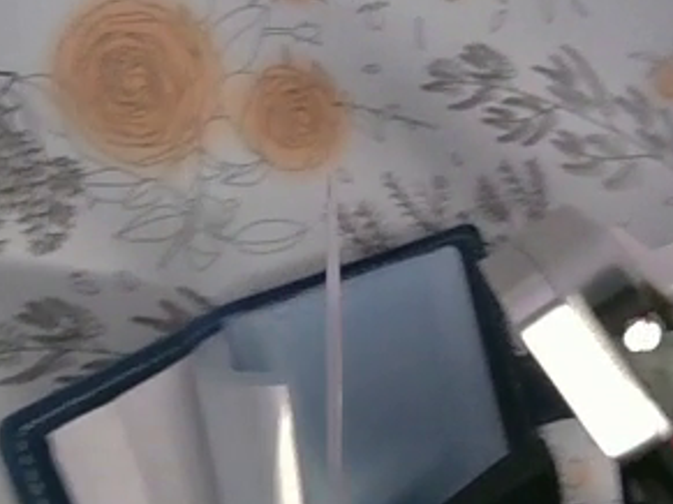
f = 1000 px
### Need depth of point (x=77, y=449) from the camera.
Along the camera's viewing axis, point (x=77, y=449) is 0.223 m out.

### distance from camera to point (x=121, y=502)?
The depth at point (x=121, y=502) is 0.228 m.

### How much distance separates the camera from point (x=40, y=375)?
As far as I can tell, point (x=40, y=375) is 0.223 m from the camera.

### Could you work out the distance between point (x=433, y=331) and point (x=361, y=445)?
In the real scene, point (x=433, y=331) and point (x=361, y=445) are separated by 0.038 m, point to point.

### How far is point (x=361, y=445) from where the picture was taken?
The distance from the camera to point (x=361, y=445) comes out to 0.260 m.

